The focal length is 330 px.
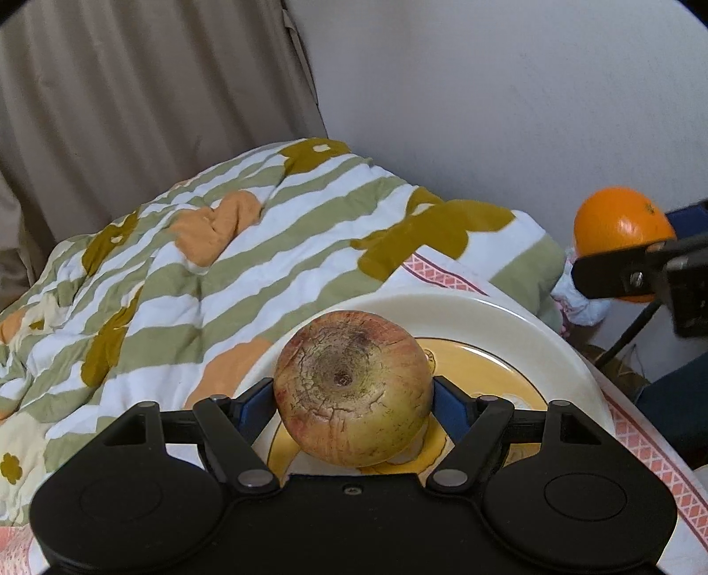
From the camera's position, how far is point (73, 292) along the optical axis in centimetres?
65.0

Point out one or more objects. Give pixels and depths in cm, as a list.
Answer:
- blotchy yellow-red apple (352,390): 12.0 cm
- rumpled flowered quilt (221,265): 60.5 cm
- cream plate (508,319): 17.2 cm
- orange (618,222): 9.6 cm

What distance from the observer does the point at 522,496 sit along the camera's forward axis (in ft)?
0.166

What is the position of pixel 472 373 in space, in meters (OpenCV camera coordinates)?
(0.069, 0.038, 0.180)

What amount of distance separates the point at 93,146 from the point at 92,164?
0.218ft

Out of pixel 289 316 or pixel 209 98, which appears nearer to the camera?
pixel 289 316

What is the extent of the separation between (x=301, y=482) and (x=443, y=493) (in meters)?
0.029

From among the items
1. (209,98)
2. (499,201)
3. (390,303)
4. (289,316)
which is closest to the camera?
(390,303)

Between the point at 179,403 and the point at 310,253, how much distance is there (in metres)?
0.322

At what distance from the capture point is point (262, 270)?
57.6 centimetres

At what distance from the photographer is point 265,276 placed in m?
0.562

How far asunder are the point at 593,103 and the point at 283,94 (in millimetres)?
1053

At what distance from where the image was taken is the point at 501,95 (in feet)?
1.609

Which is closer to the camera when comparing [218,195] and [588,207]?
[588,207]

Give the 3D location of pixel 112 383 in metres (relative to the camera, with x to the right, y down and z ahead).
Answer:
(-0.365, 0.115, 0.396)

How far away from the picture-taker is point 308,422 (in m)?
0.120

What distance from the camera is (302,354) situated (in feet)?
0.433

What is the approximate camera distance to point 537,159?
51.9cm
